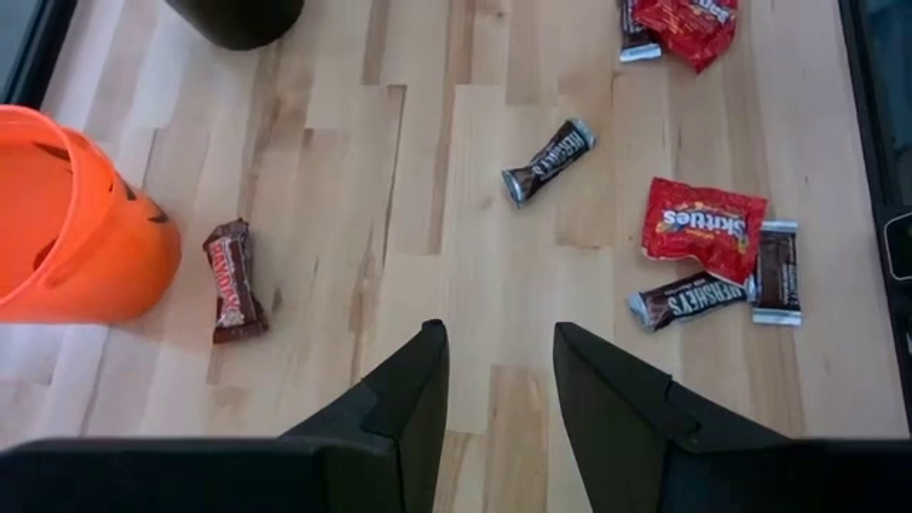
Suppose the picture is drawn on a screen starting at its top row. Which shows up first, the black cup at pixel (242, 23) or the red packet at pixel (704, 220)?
the black cup
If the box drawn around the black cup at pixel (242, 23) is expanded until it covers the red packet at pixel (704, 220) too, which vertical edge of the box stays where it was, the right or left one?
left
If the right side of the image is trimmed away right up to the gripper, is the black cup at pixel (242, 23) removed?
no
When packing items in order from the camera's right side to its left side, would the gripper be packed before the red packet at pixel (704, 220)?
no
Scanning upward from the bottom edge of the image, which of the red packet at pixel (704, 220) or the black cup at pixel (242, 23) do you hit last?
the black cup
